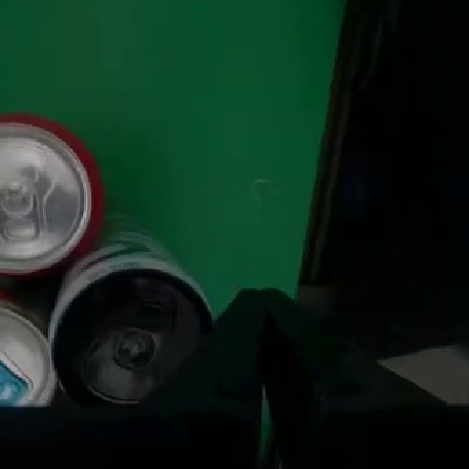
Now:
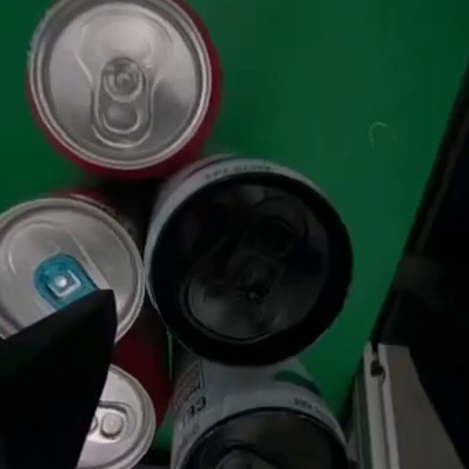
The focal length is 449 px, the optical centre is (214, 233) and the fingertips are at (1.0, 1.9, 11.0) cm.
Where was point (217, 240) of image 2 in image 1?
[105, 325]
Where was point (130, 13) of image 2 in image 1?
[15, 145]
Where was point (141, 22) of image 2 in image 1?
[25, 151]
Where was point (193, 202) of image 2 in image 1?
[80, 299]
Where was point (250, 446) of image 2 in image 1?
out of view
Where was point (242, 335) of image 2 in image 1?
[131, 396]
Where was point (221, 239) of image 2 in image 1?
[108, 324]
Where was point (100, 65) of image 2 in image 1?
out of view
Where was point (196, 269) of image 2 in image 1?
[92, 350]
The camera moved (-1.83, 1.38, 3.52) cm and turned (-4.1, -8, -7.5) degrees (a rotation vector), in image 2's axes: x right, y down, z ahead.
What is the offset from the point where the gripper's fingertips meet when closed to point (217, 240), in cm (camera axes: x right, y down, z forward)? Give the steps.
Same point in image 1: (105, 325)
Lens distortion: small
With the camera's turn undone = (105, 325) rotated by (4.1, 8, 7.5) degrees = (162, 280)
Shift in x = 162 - 217 = -55 px
Pixels from centre = 162 - 214 = -52 px
Depth = (focal length * move right - pixels from centre * move ahead) / shift = (449 * (-1.83) - (-52) * 3.52) / (-55) = (-821.67 - (-183.04)) / (-55) = -638.63 / (-55) = 11.6 cm
Right of the camera = (x - centre x) * depth / focal length = (217 - 214) * 11.6 / 449 = 0.1 cm
Down from the camera = (y - centre y) * depth / focal length = (240 - 233) * 11.6 / 449 = 0.2 cm
Offset = (right, down, depth) - fingertips = (0.1, 0.2, 11.6) - (1.0, 1.9, 11.0) = (-0.9, -1.7, 0.6) cm
Would closing now pinch that exact spot? maybe
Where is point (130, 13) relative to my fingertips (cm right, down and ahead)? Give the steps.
Same point in image 1: (15, 145)
Lens distortion: small
With the camera's turn undone = (15, 145) rotated by (4.1, 8, 7.5) degrees = (98, 96)
Shift in y = 96 - 13 = 83 px
Pixels from centre = 96 - 233 = -137 px
Depth = (focal length * move down - pixels from centre * move ahead) / shift = (449 * 1.38 - (-137) * 3.52) / 83 = (619.62 - (-482.24)) / 83 = 1101.86 / 83 = 13.3 cm
Right of the camera = (x - centre x) * depth / focal length = (130 - 214) * 13.3 / 449 = -2.5 cm
Down from the camera = (y - centre y) * depth / focal length = (13 - 233) * 13.3 / 449 = -6.5 cm
Offset = (right, down, depth) - fingertips = (-2.5, -6.5, 13.3) - (1.0, 1.9, 11.0) = (-3.5, -8.4, 2.3) cm
Would closing now pinch that exact spot? no
